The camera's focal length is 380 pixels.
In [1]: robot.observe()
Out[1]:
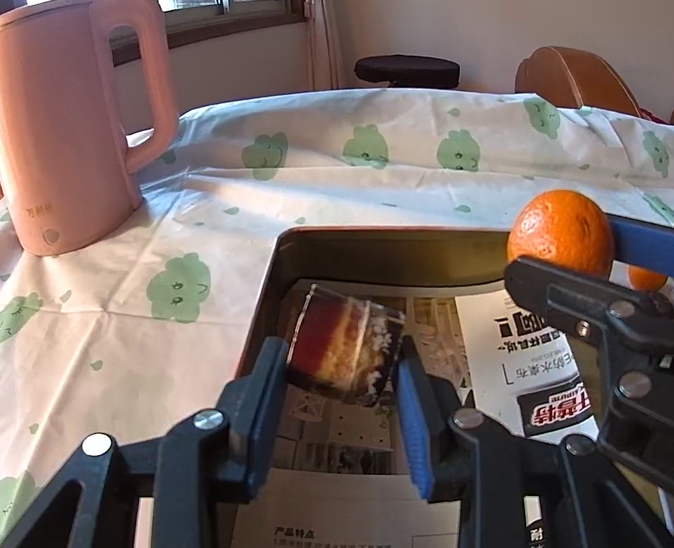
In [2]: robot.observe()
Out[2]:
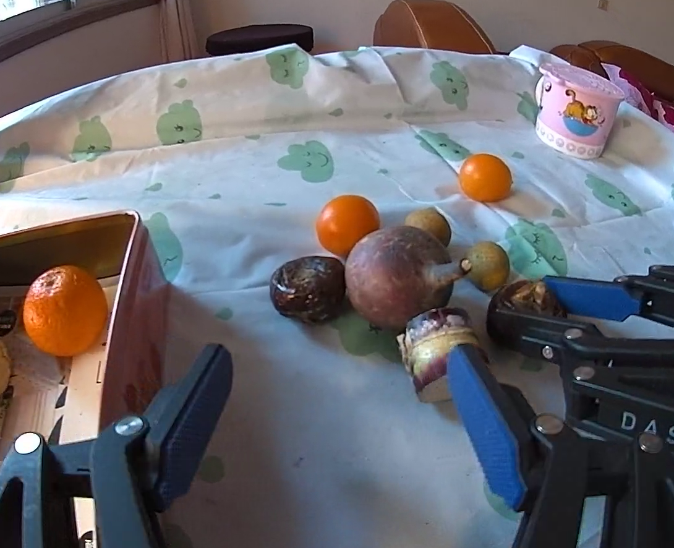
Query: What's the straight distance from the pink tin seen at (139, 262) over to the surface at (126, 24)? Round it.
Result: Around 201 cm.
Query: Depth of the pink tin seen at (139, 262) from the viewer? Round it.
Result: Around 15 cm.
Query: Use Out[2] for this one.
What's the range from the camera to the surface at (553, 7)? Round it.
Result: Around 175 cm.
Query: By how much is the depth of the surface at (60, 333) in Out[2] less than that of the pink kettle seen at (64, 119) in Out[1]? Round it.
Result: 9 cm.
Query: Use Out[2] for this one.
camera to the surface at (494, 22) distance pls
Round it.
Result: Around 190 cm.
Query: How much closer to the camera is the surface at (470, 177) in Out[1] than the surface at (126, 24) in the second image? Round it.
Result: 106 cm.
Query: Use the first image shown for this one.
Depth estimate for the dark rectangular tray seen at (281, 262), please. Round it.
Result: Around 20 cm.
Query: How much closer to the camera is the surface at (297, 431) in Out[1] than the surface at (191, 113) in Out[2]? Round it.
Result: 15 cm.
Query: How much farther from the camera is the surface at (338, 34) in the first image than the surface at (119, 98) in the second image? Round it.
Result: 170 cm.
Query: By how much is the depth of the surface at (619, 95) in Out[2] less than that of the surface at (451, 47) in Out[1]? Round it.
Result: 174 cm.
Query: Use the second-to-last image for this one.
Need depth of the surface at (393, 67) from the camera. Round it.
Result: Around 178 cm.
